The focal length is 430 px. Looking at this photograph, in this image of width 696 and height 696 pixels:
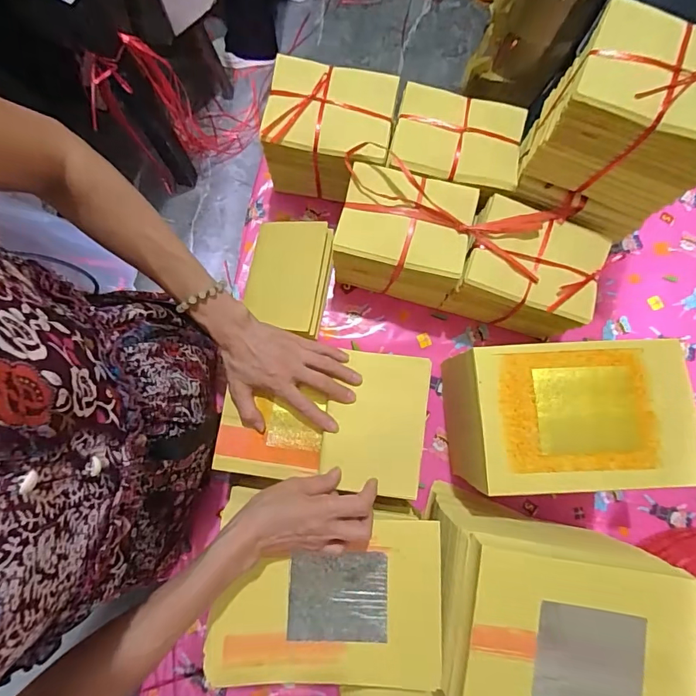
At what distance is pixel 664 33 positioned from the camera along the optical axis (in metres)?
0.436

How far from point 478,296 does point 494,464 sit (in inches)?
8.40

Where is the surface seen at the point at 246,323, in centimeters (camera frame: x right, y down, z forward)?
(-11.5, -2.8, 48.1)

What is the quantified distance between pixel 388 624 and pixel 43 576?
1.165 ft

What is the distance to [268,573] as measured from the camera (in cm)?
45.9

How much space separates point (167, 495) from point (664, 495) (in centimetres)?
66.9

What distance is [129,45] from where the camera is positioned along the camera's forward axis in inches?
38.00

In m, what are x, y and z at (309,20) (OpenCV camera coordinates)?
(-0.142, -1.188, 1.558)

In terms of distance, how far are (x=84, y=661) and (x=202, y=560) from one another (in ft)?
0.354

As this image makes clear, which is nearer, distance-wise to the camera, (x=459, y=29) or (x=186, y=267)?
(x=186, y=267)

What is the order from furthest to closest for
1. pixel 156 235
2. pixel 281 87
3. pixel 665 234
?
pixel 665 234 > pixel 281 87 > pixel 156 235

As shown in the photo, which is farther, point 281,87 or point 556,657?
point 281,87

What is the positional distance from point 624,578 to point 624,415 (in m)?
0.163

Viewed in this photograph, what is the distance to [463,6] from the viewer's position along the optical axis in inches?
59.86

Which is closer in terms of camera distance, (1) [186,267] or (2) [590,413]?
(1) [186,267]

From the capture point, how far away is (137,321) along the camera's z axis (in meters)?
0.463

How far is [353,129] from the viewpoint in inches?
22.19

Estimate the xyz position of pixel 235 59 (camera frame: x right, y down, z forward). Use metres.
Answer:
(-0.388, -0.992, 1.472)

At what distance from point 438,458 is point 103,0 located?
1.480 m

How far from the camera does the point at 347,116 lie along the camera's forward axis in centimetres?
55.1

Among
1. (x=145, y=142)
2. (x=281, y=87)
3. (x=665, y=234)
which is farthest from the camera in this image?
(x=145, y=142)

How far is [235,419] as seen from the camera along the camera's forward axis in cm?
50.5

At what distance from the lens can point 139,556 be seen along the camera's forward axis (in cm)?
42.1
